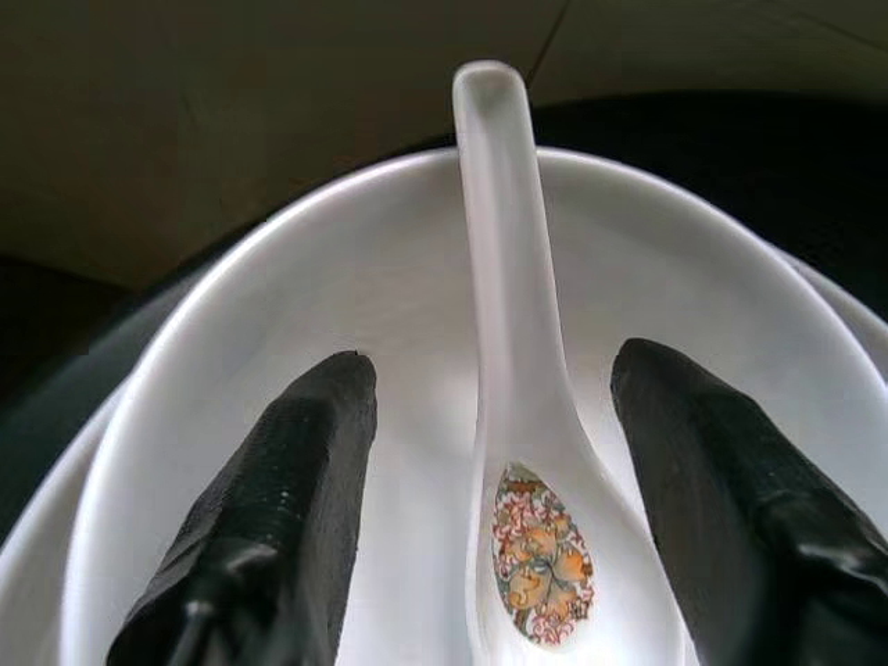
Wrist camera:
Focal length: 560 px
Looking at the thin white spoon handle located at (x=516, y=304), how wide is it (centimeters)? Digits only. 1.8
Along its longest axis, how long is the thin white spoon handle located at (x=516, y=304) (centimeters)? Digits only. 7.8
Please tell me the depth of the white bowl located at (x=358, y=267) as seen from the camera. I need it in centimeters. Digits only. 12.9
